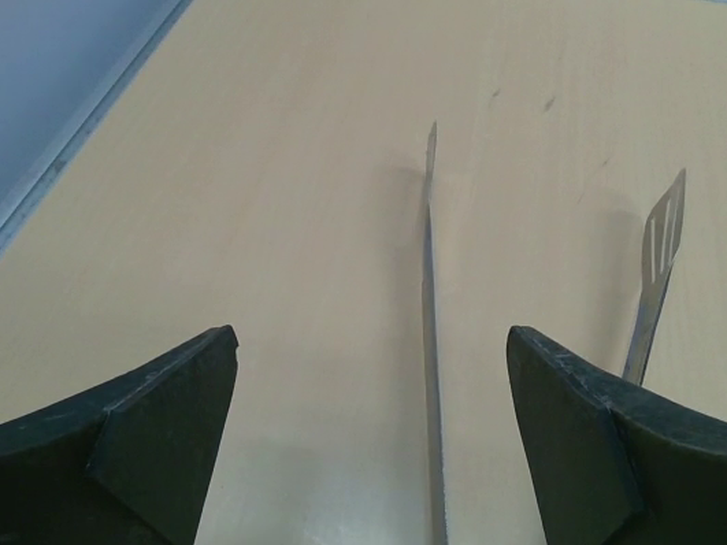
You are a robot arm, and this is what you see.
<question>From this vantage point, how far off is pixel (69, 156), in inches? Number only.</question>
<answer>12.9</answer>
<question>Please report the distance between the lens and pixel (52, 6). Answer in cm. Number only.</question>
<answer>33.4</answer>
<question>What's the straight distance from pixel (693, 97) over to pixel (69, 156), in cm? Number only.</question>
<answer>39.5</answer>
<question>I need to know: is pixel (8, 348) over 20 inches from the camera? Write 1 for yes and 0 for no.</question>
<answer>0</answer>
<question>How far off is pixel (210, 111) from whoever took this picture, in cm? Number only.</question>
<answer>32.8</answer>
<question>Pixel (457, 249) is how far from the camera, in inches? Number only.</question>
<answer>10.7</answer>
